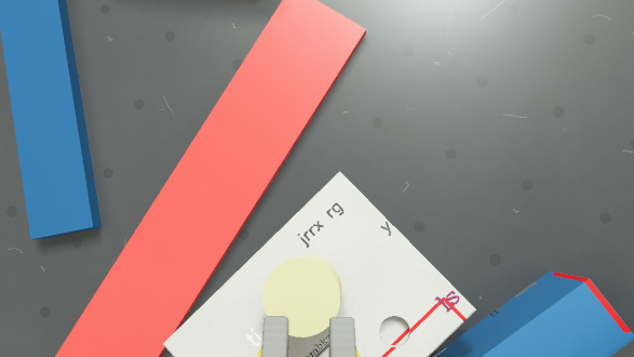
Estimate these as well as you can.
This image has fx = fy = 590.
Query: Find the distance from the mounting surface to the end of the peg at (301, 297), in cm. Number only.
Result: 2.1
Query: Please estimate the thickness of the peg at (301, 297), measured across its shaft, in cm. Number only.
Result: 2.0
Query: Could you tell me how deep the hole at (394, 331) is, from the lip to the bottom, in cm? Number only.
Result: 0.3
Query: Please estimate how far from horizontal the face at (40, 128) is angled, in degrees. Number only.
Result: 0
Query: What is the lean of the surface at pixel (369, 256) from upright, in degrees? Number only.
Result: 90
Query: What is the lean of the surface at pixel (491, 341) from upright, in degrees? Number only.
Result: 0
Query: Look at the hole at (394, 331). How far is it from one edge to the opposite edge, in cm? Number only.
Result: 0.9
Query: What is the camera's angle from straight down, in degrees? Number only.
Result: 6
